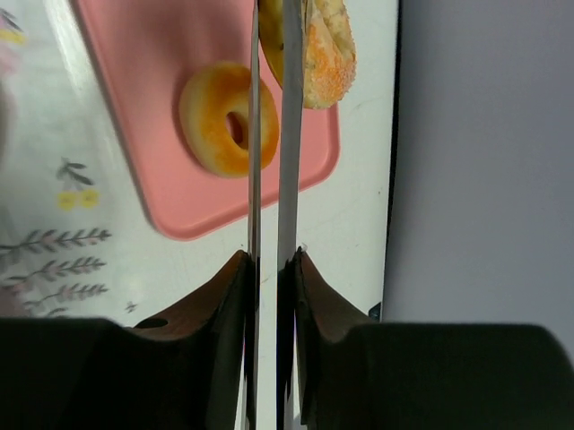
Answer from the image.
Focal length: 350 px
The spot at (142, 17) lies at roughly 9.7 inches from the camera.
The spot at (270, 320) lies at roughly 17.1 inches from the camera.
The spot at (282, 274) lies at roughly 4.8 inches from the camera.
The spot at (204, 217) lies at roughly 12.9 inches from the camera.
The spot at (43, 176) lies at roughly 9.4 inches from the camera.
The spot at (207, 286) lies at roughly 4.1 inches from the camera.
In the real scene, the spot at (207, 286) and the spot at (270, 320) are separated by 13.6 inches, point to point.
In this image, the depth of the spot at (183, 63) is roughly 10.8 inches.
